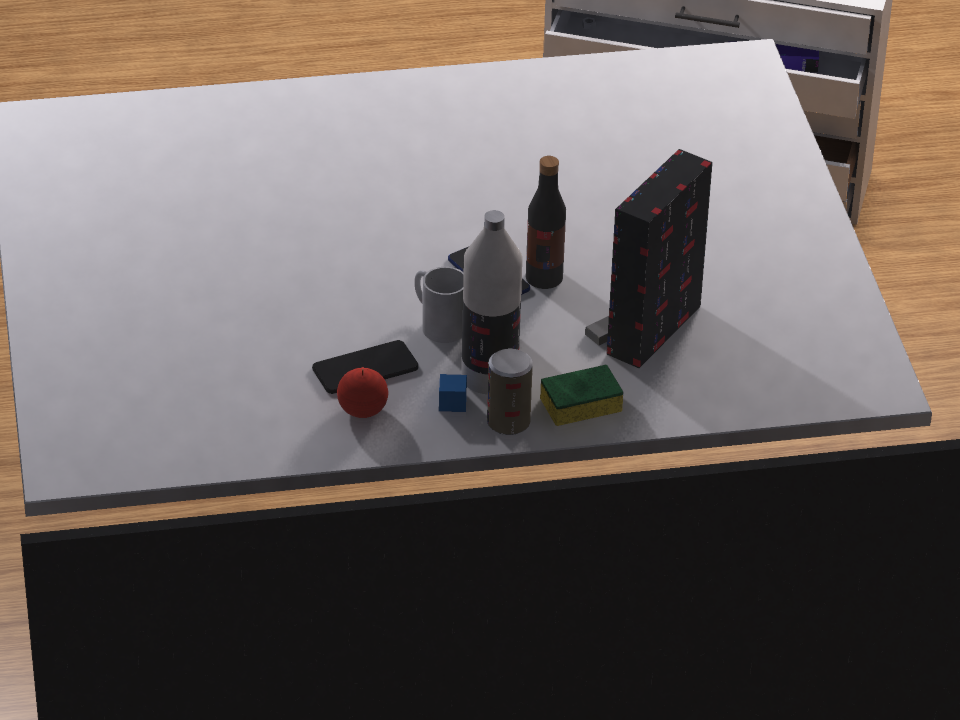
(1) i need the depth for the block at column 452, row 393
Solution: About 16.1 ft.
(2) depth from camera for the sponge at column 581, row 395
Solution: About 16.1 ft.
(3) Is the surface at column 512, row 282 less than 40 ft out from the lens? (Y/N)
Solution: Y.
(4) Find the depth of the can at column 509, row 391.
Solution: About 15.9 ft.
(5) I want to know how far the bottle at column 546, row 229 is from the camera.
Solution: About 16.7 ft.
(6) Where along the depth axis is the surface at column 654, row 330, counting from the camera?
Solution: About 16.5 ft.
